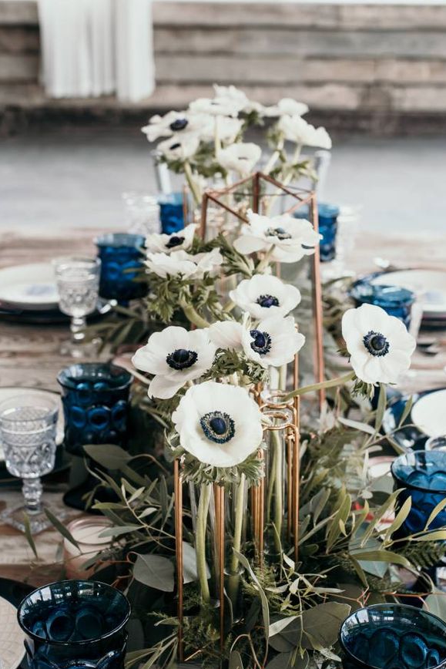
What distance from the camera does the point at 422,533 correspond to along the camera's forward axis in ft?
3.08

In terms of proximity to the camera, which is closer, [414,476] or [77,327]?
[414,476]

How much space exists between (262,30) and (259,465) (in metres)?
5.37

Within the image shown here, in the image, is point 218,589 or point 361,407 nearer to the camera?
point 218,589

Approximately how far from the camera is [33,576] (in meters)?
1.04

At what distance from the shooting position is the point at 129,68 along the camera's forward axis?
18.4ft

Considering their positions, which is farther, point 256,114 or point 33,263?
point 33,263

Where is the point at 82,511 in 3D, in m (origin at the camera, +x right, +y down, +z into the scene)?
(-0.16, 0.20, 1.17)

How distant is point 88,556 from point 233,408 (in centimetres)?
37

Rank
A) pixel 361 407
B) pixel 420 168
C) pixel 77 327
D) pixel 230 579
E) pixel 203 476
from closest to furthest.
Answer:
pixel 203 476, pixel 230 579, pixel 361 407, pixel 77 327, pixel 420 168

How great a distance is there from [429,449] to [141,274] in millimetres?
780

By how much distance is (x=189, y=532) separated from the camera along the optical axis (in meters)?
0.92

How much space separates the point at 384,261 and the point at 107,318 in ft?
2.03

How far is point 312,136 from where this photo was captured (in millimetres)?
1645

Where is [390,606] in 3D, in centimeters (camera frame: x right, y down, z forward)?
(12, 20, 75)

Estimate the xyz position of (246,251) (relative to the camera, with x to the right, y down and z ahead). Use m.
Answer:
(0.02, -0.08, 0.98)

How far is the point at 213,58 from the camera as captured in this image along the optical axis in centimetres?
580

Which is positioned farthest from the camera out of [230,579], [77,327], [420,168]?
[420,168]

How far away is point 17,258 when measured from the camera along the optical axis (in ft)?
7.17

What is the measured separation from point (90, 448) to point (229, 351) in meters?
0.38

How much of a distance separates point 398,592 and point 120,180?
442cm

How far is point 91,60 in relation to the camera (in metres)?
5.65

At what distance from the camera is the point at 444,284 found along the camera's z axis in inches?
77.2
